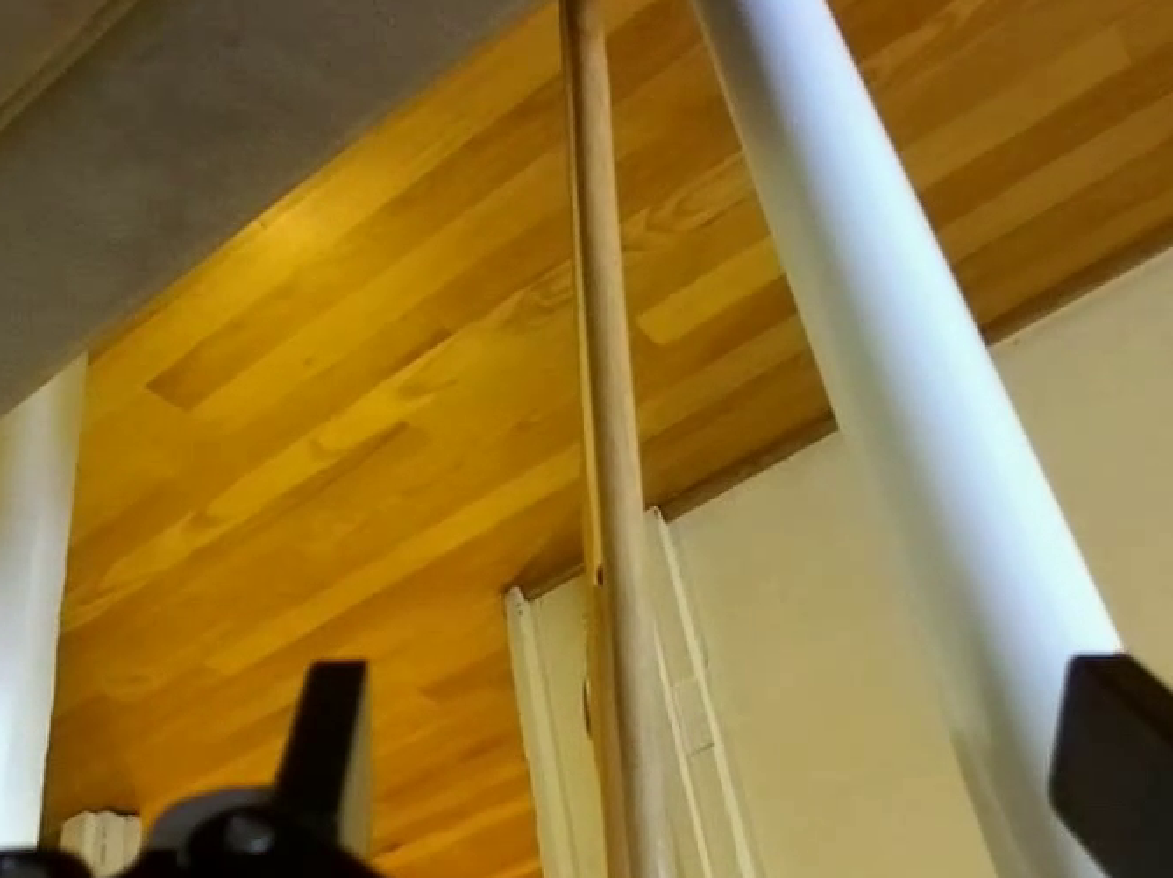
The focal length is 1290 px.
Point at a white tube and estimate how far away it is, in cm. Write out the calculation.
Position in the image: (1012, 617)
Endpoints: (873, 478), (1020, 426)
Size in pixels = √((1020 − 873)² + (478 − 426)²) = 156 px
Physical size ≈ 3.3 cm
Depth = focal length × physical size / size in pixels = 1290 × 3.3 / 156 = 27.3 cm
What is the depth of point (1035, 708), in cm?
24.7
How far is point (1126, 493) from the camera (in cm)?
121.9
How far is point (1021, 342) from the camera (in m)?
1.337
